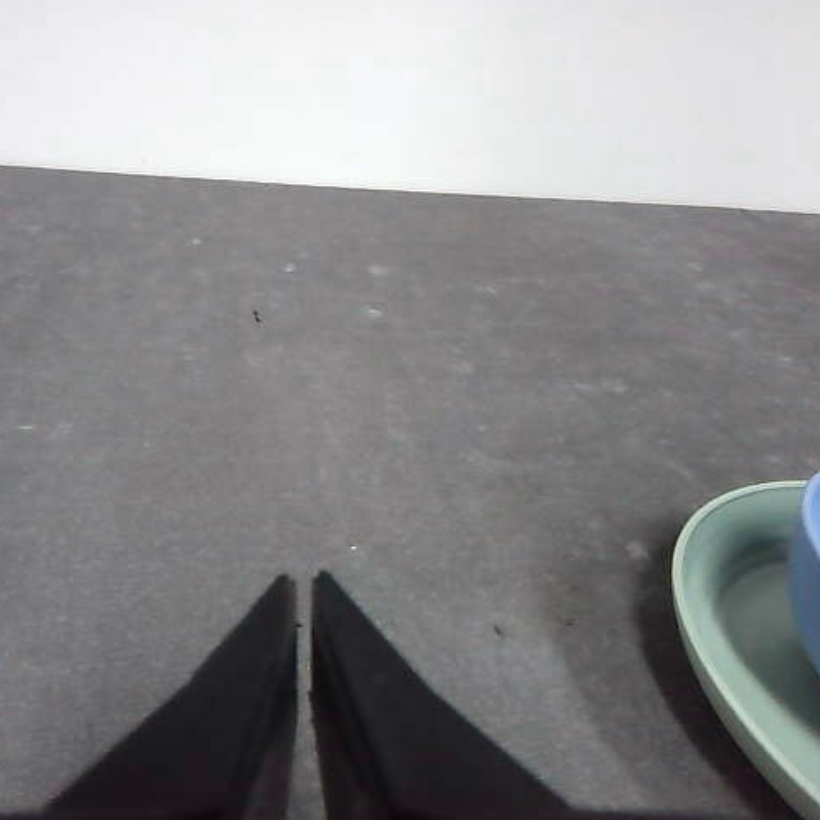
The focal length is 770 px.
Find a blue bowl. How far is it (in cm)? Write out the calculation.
Location: (814, 554)
Opposite edges: (814, 477), (814, 665)
Size in the image = 665 - 477 = 188 px
Actual size ≈ 6.3 cm
Depth = focal length × actual size / size in the image = 770 × 6.3 / 188 = 25.8 cm
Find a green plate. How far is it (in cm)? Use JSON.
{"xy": [749, 661], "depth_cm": 27.7}
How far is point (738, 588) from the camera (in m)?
0.305
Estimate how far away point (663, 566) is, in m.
0.320
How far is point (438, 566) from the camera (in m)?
0.306
